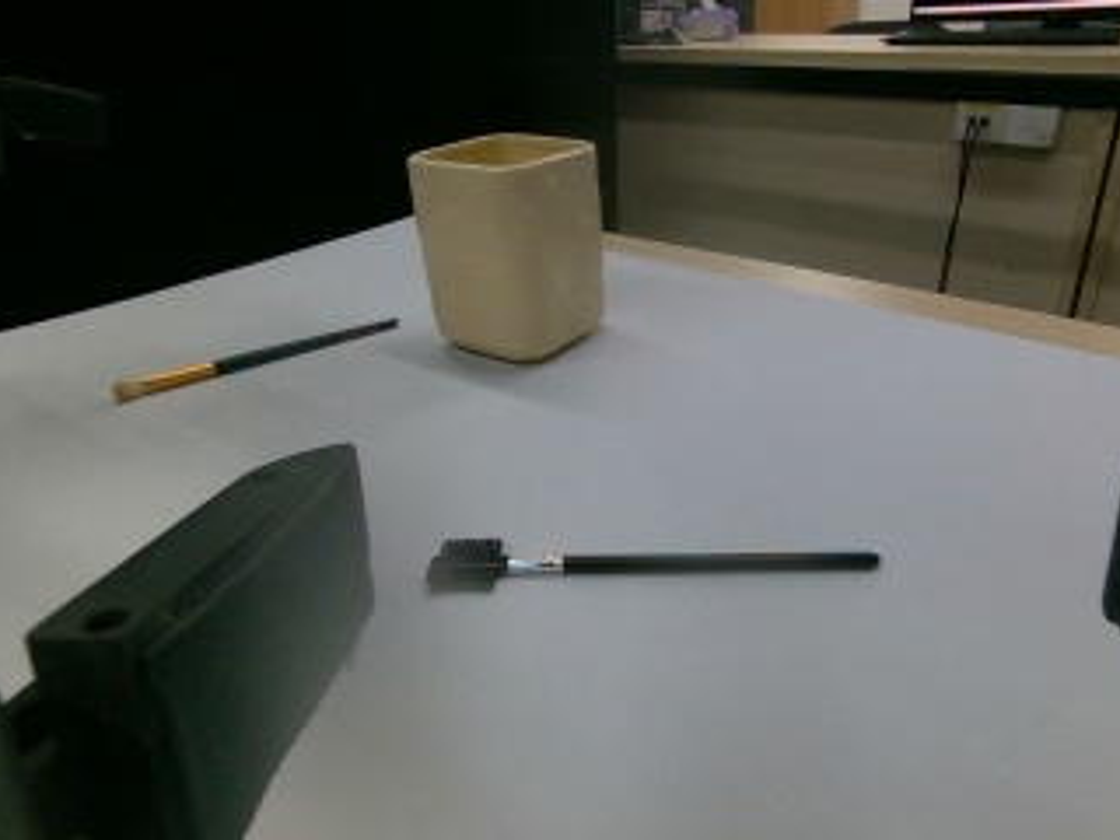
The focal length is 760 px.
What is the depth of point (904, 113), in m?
1.420
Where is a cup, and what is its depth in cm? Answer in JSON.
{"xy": [512, 246], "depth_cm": 38.9}
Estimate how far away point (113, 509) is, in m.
0.320
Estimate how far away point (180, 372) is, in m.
0.423
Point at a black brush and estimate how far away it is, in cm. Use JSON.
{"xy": [663, 565], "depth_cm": 27.6}
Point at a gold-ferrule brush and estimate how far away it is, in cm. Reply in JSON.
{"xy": [250, 362], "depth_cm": 44.0}
